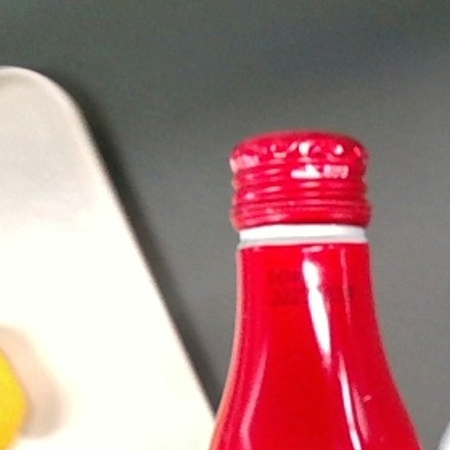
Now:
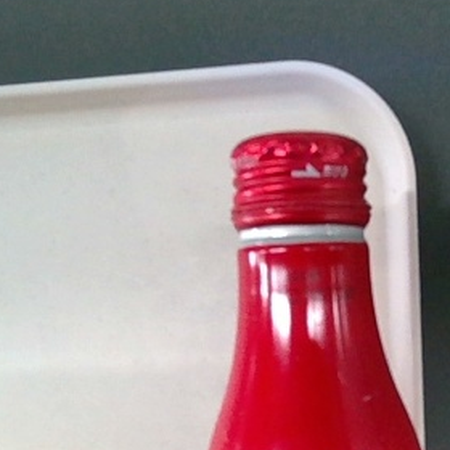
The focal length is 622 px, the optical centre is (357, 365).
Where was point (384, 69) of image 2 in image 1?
[37, 49]
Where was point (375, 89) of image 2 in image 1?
[36, 61]
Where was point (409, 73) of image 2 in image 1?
[50, 47]
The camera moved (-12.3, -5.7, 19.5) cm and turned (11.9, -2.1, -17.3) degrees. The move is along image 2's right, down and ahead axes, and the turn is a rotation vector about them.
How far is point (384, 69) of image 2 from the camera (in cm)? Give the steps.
Match in image 1: (37, 49)
Lens distortion: too large to triangulate
Estimated depth ~ 18.2 cm
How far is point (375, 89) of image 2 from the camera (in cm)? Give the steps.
Match in image 1: (36, 61)
Lens distortion: small
Corrected for the turn = (36, 61) rotated by (-11.9, 2.1, 17.3) degrees = (165, 142)
Shift in x = 165 - 375 = -210 px
Pixels from centre = 165 - 357 = -192 px
Depth = (focal length * move right - pixels from centre * move ahead) / shift = (622 * (-12.3) - (-192) * 19.5) / (-210) = (-7650.6 - (-3744)) / (-210) = -3906.6 / (-210) = 18.6 cm
